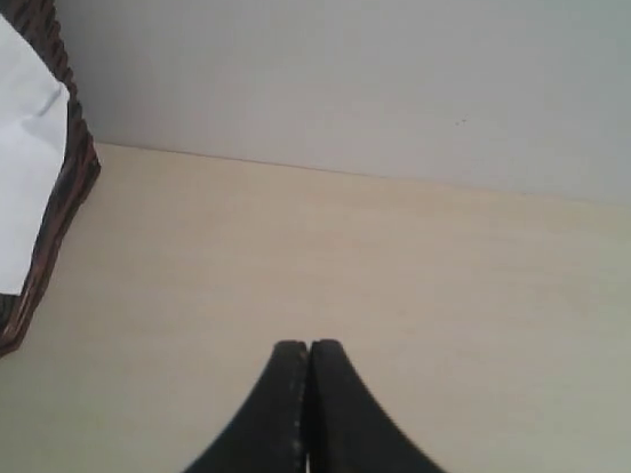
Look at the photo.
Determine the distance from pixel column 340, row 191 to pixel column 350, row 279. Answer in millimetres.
Approx. 106 millimetres

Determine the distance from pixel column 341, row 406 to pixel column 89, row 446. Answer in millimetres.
Approx. 334 millimetres

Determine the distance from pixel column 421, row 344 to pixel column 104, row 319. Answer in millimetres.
Approx. 245 millimetres

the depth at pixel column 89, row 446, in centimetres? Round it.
Approx. 37 centimetres

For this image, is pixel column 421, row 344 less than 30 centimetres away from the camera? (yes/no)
No

